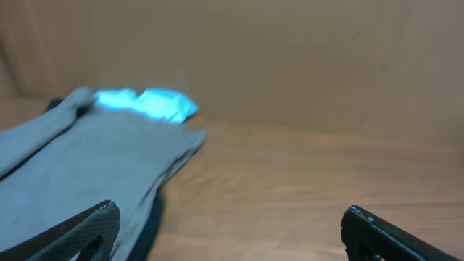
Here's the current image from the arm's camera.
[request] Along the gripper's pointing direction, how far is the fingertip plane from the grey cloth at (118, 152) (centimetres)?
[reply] 23.1 cm
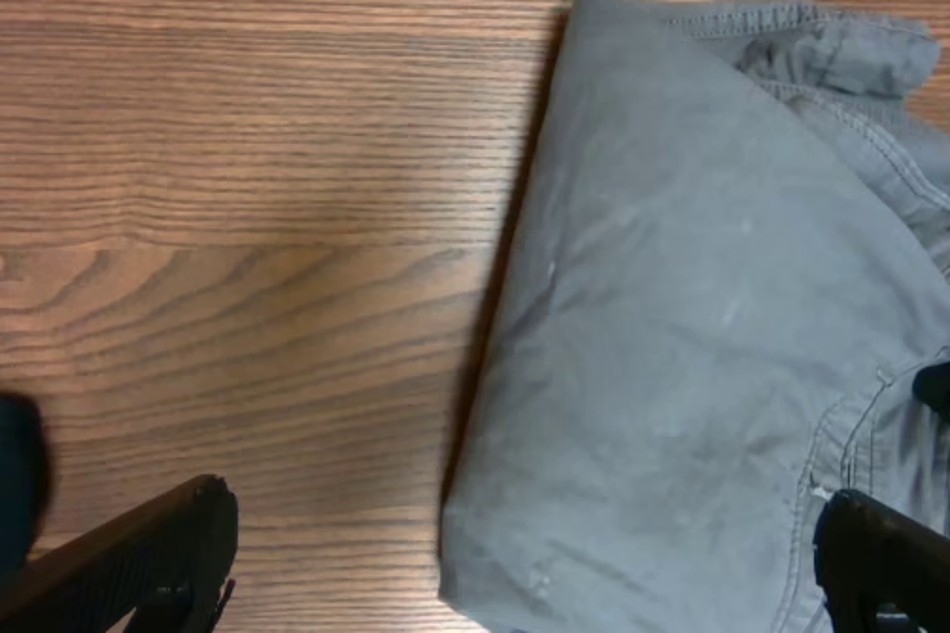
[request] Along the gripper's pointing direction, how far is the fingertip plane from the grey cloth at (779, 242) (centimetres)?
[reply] 18.1 cm
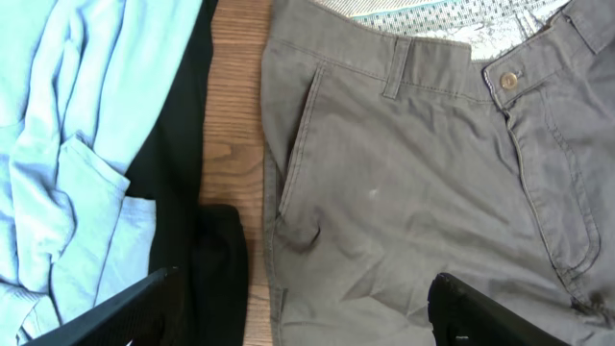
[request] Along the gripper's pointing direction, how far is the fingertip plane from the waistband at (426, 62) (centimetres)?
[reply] 22.2 cm
